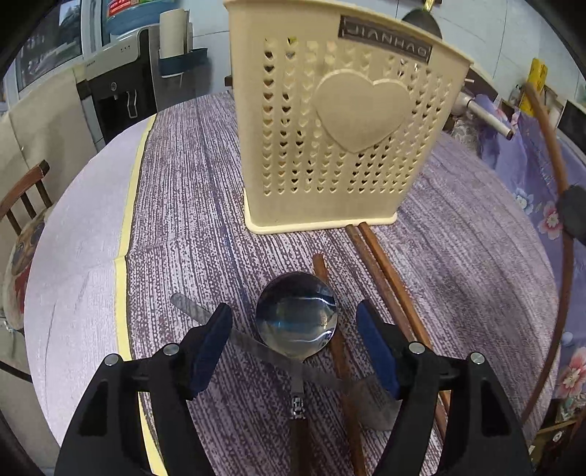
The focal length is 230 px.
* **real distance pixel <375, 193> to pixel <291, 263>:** 8.0 cm
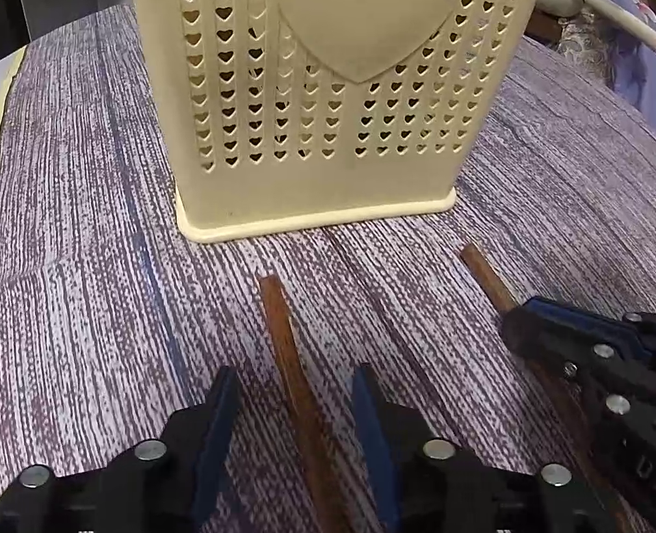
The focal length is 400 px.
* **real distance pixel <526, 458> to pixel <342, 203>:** 12.6 cm
